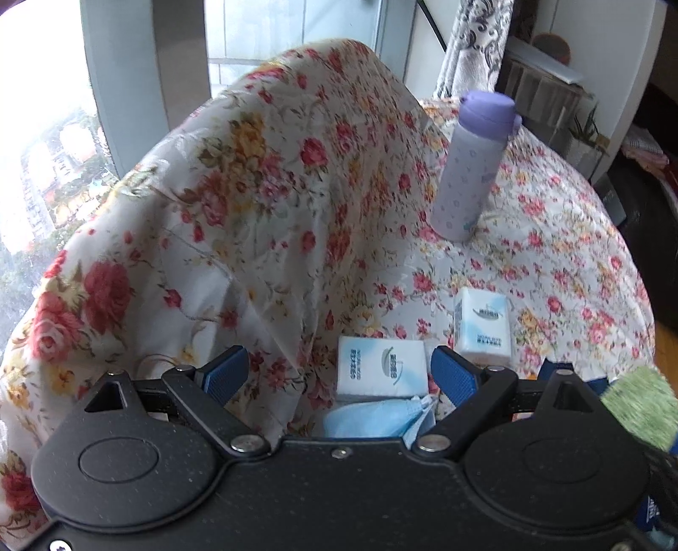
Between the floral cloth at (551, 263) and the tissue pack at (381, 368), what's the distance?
Straight line: 293 millimetres.
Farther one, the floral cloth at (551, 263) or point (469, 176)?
The floral cloth at (551, 263) is further.
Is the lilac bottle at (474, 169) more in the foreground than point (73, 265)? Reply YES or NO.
NO.
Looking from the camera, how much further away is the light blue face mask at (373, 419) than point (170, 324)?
The gap is 76 millimetres.
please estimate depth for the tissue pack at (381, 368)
Looks like 235 millimetres.
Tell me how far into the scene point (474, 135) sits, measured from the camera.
I'd estimate 271 millimetres.
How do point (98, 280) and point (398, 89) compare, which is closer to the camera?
It looks like point (98, 280) is nearer.
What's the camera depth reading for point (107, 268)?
That's 101 millimetres.
